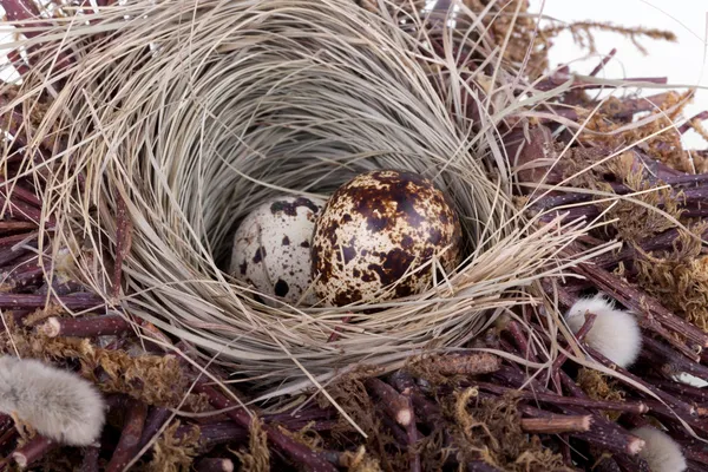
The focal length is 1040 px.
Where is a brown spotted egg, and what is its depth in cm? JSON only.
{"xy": [382, 237], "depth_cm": 20.8}
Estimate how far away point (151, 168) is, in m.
0.222
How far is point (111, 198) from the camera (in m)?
0.211
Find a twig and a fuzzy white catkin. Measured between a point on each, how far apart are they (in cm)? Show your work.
Twig: pixel (561, 398), depth ≈ 18.5 cm
Fuzzy white catkin: pixel (608, 329), depth ≈ 19.9 cm
Difference across the image ≈ 1.6 cm
Depth difference = 19.9 − 18.5 = 1.4 cm
Straight-line distance = √(difference across the image² + depth difference²) = √(1.6² + 1.4²) = 2.1 cm
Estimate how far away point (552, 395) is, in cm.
18.6
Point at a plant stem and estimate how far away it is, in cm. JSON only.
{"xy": [84, 326], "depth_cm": 18.7}
